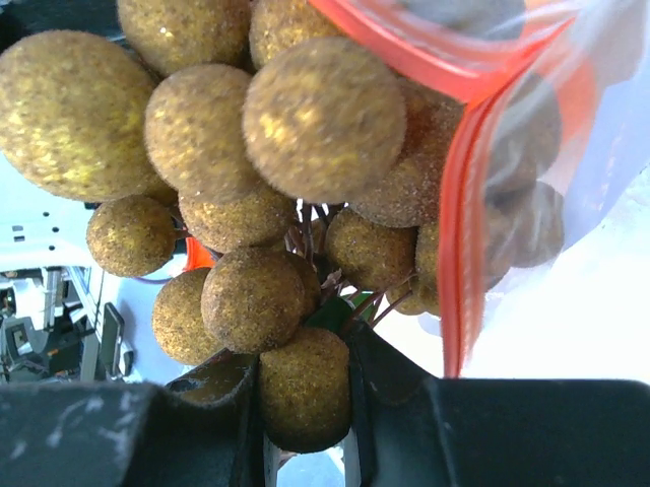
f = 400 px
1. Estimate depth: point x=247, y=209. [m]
The depth is 0.090 m.
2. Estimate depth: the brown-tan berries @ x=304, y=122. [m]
The depth is 0.064 m.
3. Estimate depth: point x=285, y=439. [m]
The depth is 0.089 m.
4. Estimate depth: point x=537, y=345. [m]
The depth is 0.265 m.
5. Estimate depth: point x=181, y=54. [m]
The depth is 0.077 m.
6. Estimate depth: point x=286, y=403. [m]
The depth is 0.087 m.
